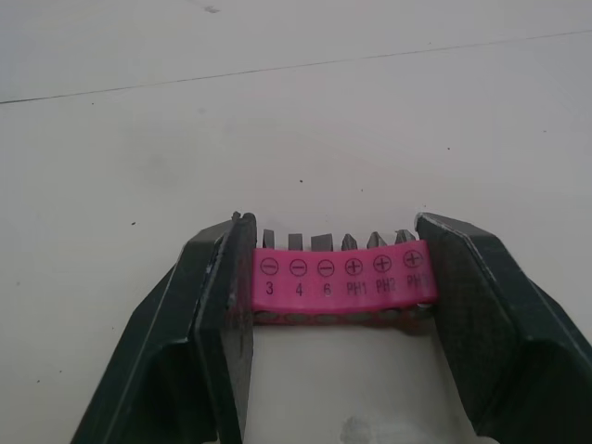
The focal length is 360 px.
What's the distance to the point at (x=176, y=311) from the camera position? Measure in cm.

6.0 cm

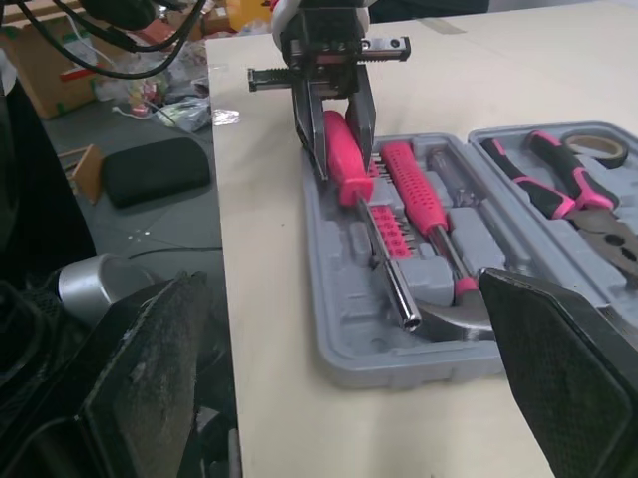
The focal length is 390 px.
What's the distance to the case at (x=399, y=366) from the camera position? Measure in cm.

15.2 cm

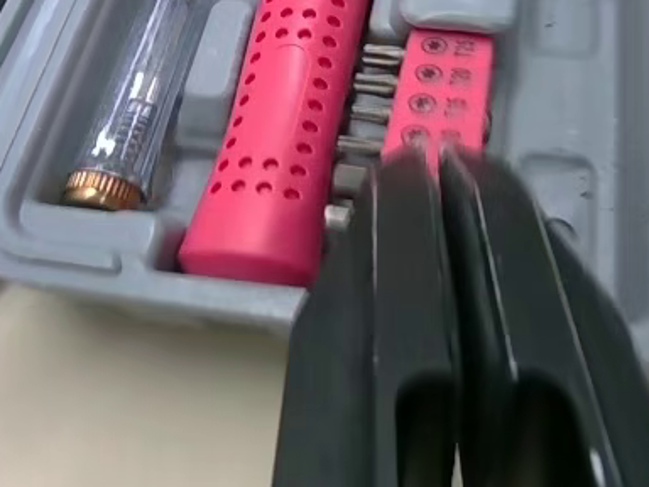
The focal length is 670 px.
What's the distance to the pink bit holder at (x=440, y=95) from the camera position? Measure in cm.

11.2 cm

